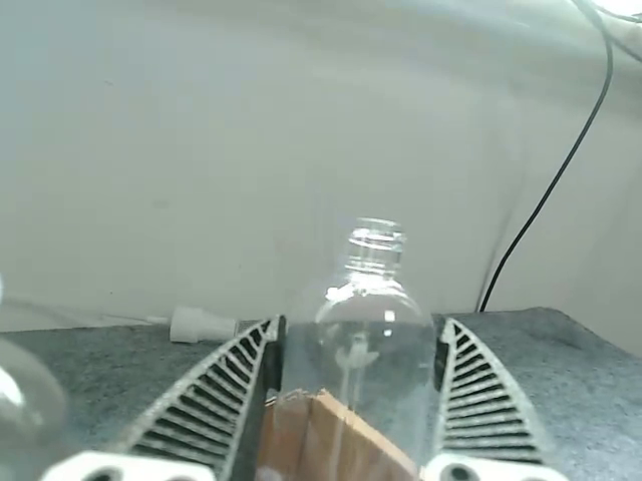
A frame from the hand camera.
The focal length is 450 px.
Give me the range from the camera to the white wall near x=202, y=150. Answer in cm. 29.4 cm.
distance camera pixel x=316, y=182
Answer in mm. 330 mm.
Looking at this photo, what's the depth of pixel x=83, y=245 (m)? 0.282 m.
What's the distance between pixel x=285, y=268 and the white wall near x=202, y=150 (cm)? 10.4 cm.
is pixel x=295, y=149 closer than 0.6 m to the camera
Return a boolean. True
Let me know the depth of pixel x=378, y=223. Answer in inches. 14.2 in.
